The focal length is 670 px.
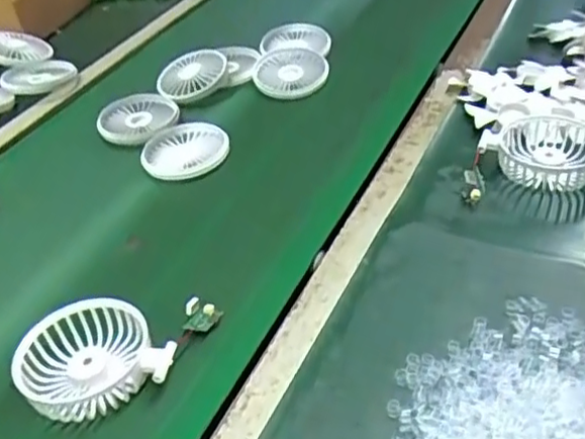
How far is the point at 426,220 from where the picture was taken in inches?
21.60

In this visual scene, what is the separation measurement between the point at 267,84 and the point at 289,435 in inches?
18.47

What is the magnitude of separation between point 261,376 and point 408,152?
0.941 feet

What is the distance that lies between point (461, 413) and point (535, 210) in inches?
9.42

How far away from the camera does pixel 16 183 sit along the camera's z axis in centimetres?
68.5

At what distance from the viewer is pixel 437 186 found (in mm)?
591

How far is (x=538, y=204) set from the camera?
57.1cm

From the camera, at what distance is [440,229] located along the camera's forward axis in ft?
1.770

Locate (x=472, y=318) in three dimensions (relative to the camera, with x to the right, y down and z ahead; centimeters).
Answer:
(12.7, 7.0, 47.0)

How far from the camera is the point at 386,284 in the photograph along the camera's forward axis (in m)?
0.501

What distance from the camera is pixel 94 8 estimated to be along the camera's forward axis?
1070 millimetres

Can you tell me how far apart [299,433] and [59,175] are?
1.338ft

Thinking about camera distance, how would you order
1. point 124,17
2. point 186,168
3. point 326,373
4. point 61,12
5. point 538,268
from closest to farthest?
point 326,373 → point 538,268 → point 186,168 → point 61,12 → point 124,17

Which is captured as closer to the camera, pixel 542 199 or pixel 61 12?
pixel 542 199

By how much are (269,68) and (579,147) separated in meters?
0.363

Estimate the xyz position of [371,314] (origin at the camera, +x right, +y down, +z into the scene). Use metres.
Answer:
(0.057, 0.068, 0.483)

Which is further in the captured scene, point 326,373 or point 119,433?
point 119,433

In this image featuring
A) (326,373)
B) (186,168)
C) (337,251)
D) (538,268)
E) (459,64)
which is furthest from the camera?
(459,64)

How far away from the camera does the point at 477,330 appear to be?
0.460 m

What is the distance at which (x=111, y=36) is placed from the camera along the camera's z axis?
3.572 ft

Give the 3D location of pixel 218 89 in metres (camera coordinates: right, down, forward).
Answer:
(-0.087, -0.153, 0.799)

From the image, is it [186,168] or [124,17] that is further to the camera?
[124,17]

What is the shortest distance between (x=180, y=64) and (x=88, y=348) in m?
0.412
